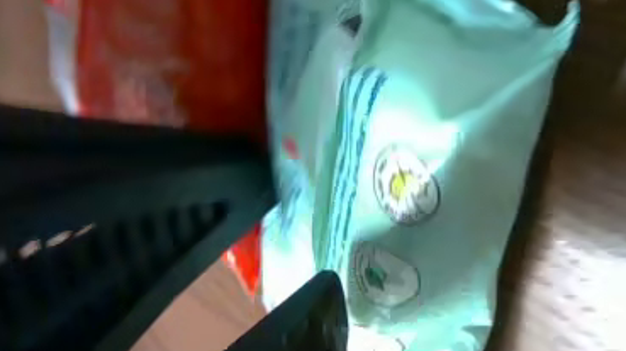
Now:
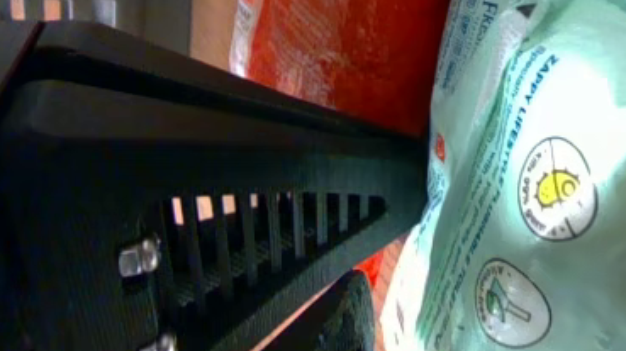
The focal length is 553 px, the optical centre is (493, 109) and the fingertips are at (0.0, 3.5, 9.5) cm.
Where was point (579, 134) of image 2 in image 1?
[413, 140]
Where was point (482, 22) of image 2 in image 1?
[309, 31]
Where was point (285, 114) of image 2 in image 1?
[134, 145]
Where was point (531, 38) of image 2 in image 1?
[360, 56]
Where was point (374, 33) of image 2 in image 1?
[210, 38]
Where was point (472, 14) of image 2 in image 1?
[297, 23]
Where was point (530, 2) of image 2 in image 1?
[352, 16]
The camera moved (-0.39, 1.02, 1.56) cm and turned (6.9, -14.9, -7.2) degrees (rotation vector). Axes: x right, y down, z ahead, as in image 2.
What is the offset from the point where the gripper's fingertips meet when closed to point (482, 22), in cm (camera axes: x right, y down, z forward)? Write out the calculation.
Same point in image 1: (309, 31)
Lens distortion: small
Corrected for the turn = (309, 31) rotated by (-6.9, 14.9, 7.2) degrees = (466, 88)
Shift in y = 88 - 22 = 66 px
Pixels from centre = 88 - 109 = -21 px
Depth = (focal length * move down - pixels from centre * move ahead) / shift = (553 * 1.02 - (-21) * 1.56) / 66 = (564.06 - (-32.76)) / 66 = 596.82 / 66 = 9.0 cm
Right of the camera = (x - centre x) * depth / focal length = (482 - 493) * 9.0 / 553 = -0.2 cm
Down from the camera = (y - centre y) * depth / focal length = (22 - 109) * 9.0 / 553 = -1.4 cm
From the fingertips = (right, down, depth) - fingertips = (-0.2, -1.4, 9.0) - (0.0, 3.5, 9.5) = (-0.2, -4.9, -0.5) cm
Between the fingers? no
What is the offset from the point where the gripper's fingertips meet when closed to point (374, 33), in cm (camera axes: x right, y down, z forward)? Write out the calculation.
Same point in image 1: (210, 38)
Lens distortion: small
Corrected for the turn = (210, 38) rotated by (-6.9, 14.9, 7.2) degrees = (381, 85)
Shift in y = 85 - 33 = 52 px
Pixels from centre = 85 - 109 = -24 px
Depth = (focal length * move down - pixels from centre * move ahead) / shift = (553 * 1.02 - (-24) * 1.56) / 52 = (564.06 - (-37.44)) / 52 = 601.5 / 52 = 11.6 cm
Right of the camera = (x - centre x) * depth / focal length = (374 - 493) * 11.6 / 553 = -2.5 cm
Down from the camera = (y - centre y) * depth / focal length = (33 - 109) * 11.6 / 553 = -1.6 cm
From the fingertips = (right, down, depth) - fingertips = (-2.5, -1.6, 11.6) - (0.0, 3.5, 9.5) = (-2.5, -5.1, 2.1) cm
Between the fingers? no
